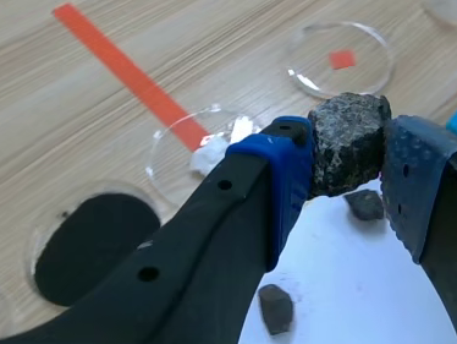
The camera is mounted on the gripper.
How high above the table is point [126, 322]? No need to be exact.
9 inches.

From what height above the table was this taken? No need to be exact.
12 inches.

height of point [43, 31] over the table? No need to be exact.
0 inches.

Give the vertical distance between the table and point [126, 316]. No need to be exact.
9 inches.

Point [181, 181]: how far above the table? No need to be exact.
0 inches.

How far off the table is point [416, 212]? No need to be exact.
7 inches.

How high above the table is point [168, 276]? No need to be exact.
9 inches.

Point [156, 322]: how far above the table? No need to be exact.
9 inches.

